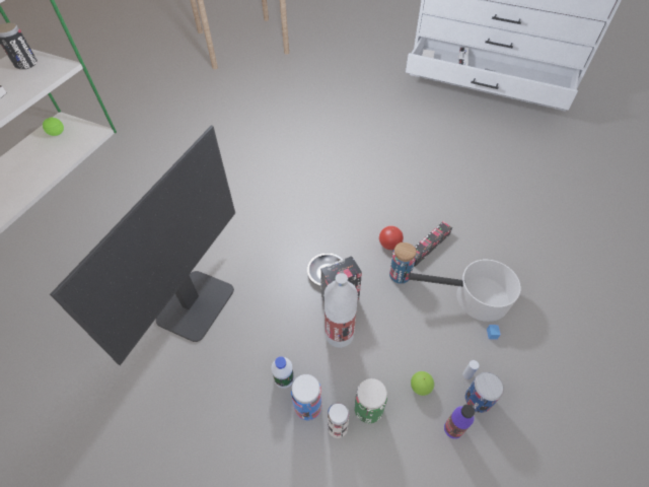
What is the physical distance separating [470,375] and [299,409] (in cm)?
48.5

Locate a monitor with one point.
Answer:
(156, 259)

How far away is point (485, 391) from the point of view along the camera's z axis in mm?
1129

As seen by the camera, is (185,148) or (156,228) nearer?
(156,228)

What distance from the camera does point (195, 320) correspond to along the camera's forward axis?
1371mm

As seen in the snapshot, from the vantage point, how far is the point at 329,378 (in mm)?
1264

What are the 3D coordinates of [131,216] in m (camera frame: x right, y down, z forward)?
(-0.432, -0.060, 0.992)

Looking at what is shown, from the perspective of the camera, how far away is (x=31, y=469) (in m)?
1.130

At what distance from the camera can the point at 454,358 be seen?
1297 mm

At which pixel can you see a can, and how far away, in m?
(484, 392), 1.127 m

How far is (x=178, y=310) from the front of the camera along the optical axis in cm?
139.1

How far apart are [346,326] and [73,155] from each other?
1.380 meters

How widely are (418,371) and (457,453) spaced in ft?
0.722

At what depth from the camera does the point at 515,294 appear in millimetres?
1353

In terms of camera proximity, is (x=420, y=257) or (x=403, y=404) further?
(x=420, y=257)

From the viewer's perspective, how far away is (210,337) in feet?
4.417

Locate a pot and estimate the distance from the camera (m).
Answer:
(484, 287), 1.438 m

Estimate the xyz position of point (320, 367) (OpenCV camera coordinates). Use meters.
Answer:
(-0.010, 0.360, 1.285)

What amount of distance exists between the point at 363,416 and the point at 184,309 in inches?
25.23

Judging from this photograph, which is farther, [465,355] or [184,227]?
[465,355]
